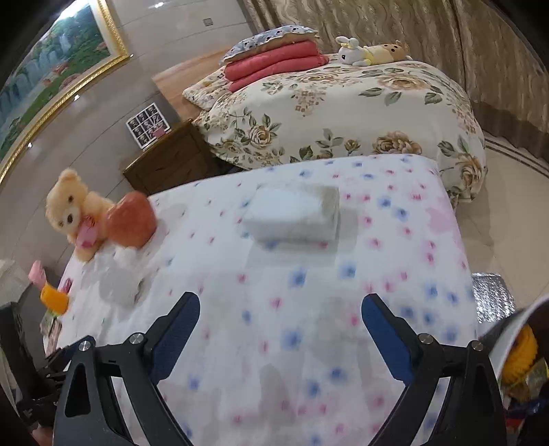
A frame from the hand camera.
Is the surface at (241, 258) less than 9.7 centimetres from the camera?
Nope.

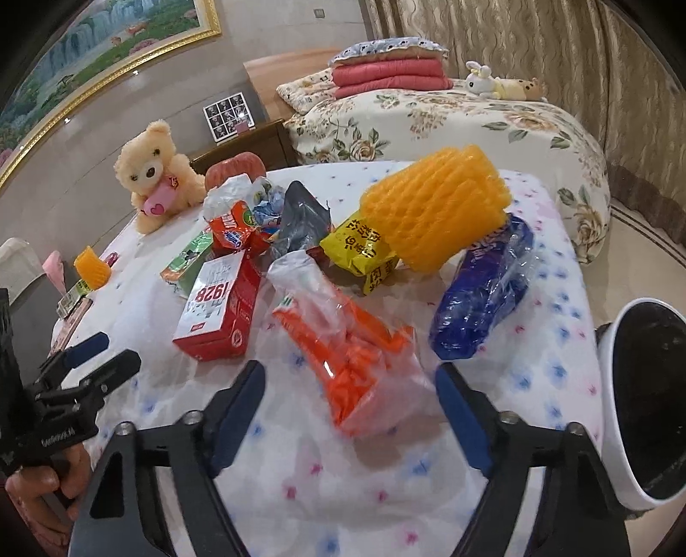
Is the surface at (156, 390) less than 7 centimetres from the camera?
Nope.

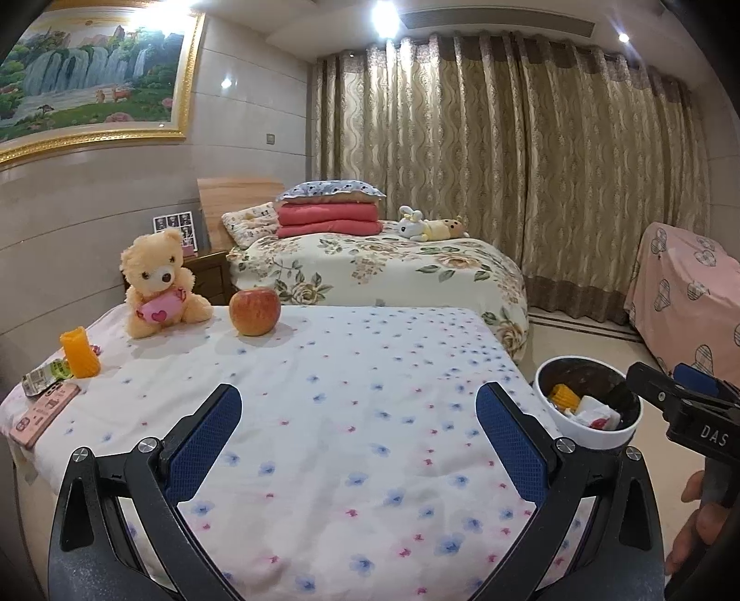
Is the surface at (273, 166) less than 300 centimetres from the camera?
Yep.

